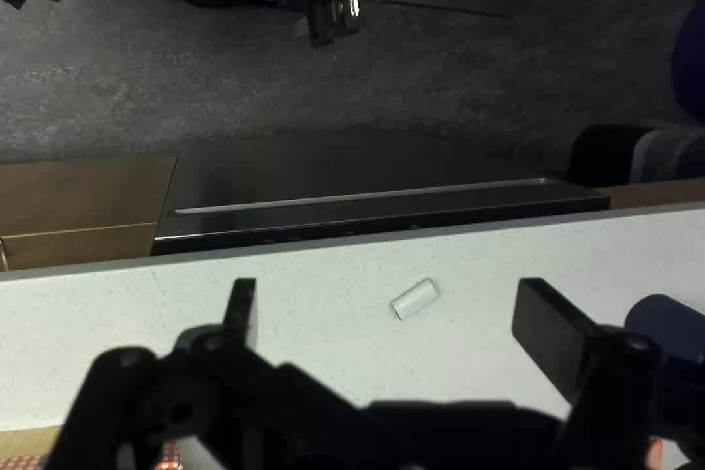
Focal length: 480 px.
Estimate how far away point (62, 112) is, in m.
1.215
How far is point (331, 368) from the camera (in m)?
0.585
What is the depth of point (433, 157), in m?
0.908
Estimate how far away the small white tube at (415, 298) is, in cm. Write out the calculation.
Actual size ≈ 5.6 cm
Edge pixels: (395, 312), (434, 286)
Size in pixels = √((434 - 395)² + (312 - 286)²) = 47 px
Distance from the camera = focal length · actual size / size in pixels = 480 · 5.6 / 47 = 57.2 cm
